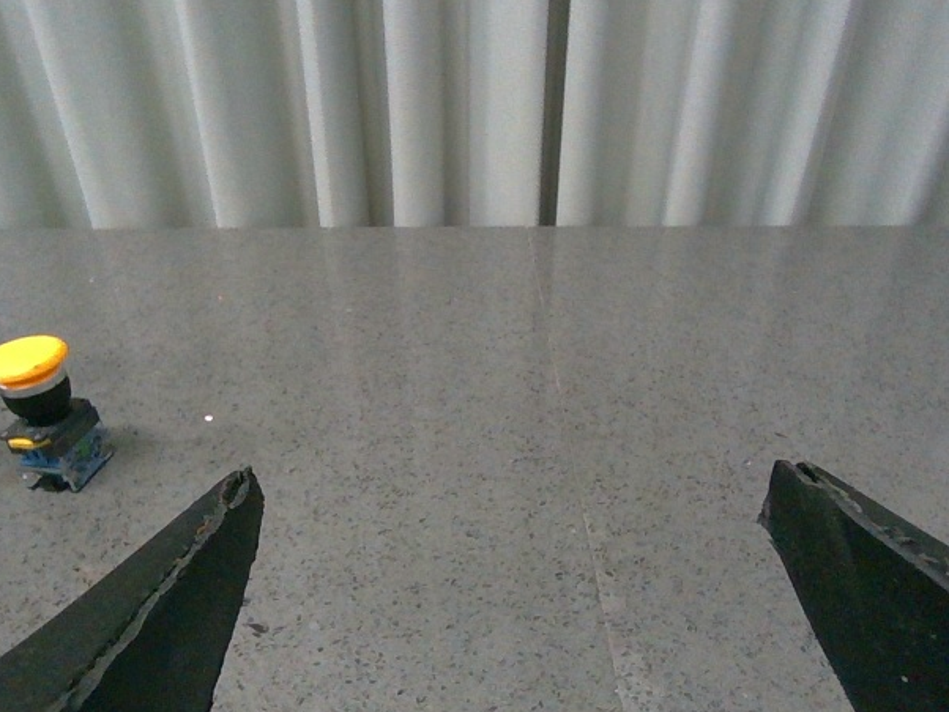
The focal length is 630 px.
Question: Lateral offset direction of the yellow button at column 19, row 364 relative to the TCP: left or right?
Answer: left

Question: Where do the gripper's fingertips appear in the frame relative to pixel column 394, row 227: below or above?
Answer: below

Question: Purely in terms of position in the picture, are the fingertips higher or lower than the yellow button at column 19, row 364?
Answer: lower

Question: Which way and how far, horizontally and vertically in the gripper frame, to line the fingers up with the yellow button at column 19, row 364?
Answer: left by 21.2 cm, down by 8.8 cm

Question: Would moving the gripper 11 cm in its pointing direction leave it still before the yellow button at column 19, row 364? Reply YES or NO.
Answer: YES

